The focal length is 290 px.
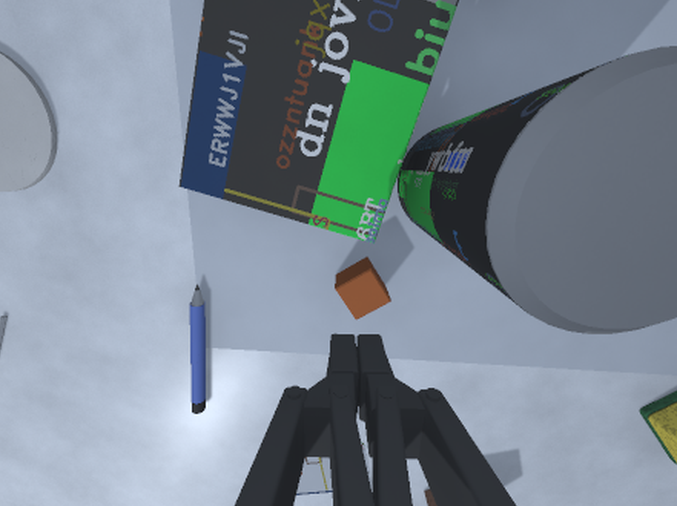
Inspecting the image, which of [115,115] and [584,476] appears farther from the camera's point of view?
[584,476]

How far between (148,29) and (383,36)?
139 mm

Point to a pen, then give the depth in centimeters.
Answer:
[198, 351], 20.8 centimeters

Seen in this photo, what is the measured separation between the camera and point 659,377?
22.4 cm

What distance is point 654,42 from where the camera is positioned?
15.9cm

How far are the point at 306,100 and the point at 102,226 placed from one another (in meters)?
0.170

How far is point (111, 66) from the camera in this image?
0.163 metres

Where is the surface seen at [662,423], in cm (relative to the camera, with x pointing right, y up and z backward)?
(23.5, -12.4, -21.7)

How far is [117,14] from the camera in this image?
0.155 m

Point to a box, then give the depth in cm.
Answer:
(315,80), 11.7 cm

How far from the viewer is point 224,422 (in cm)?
24.0

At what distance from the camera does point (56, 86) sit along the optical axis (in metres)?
0.166

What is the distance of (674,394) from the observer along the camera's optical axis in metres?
0.225

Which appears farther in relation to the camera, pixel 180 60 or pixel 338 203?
pixel 180 60

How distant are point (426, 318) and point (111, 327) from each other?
0.236 meters

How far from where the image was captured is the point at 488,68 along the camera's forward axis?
0.163 meters

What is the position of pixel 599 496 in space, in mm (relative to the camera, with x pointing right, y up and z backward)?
(228, -213, -261)

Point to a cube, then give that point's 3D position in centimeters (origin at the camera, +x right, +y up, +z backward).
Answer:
[361,289], at (1.3, -2.2, -17.5)

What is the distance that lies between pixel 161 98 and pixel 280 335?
172mm

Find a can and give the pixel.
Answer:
[587,192]

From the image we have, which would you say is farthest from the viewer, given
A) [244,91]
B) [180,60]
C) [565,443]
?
[565,443]
